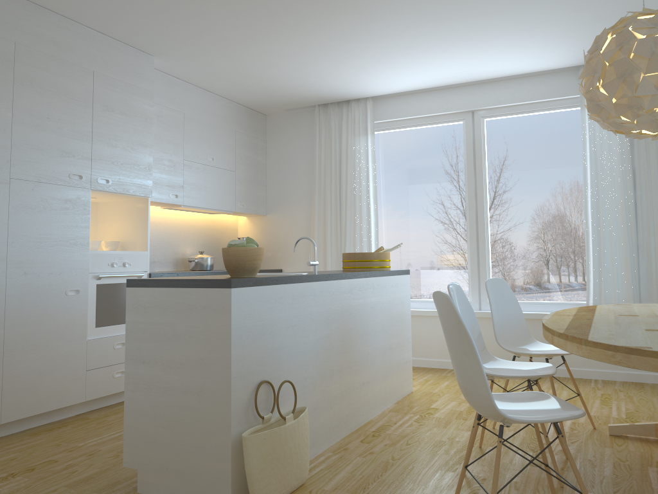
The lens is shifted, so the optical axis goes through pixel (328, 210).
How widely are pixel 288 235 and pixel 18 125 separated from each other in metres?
3.21

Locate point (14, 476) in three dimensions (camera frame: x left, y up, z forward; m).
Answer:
(1.53, -1.29, 2.76)

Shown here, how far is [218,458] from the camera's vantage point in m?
2.37

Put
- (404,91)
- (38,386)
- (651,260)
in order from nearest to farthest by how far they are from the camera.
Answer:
(38,386) → (651,260) → (404,91)

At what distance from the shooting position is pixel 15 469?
285cm

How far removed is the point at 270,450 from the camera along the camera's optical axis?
236 cm

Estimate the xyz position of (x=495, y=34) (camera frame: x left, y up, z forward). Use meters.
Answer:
(-1.25, 1.33, 4.27)

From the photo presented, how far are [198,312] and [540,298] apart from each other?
367cm

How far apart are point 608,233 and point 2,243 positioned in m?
4.51

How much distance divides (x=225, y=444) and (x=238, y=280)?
0.67m

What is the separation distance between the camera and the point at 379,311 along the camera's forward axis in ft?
12.8

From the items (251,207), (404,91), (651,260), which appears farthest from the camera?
(251,207)

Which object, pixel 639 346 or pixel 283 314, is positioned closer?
pixel 639 346

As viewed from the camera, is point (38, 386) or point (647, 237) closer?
point (38, 386)

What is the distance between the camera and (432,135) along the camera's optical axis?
5.72 m

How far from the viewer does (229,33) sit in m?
4.18

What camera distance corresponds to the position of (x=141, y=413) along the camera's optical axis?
2.57 metres

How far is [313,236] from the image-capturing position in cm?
603

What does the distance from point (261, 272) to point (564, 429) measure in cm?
332

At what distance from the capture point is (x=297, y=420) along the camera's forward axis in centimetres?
255

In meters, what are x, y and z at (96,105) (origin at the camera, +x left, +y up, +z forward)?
(1.67, 0.75, 4.07)

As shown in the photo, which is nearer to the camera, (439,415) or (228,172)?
(439,415)

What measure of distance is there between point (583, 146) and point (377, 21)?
2.26 meters
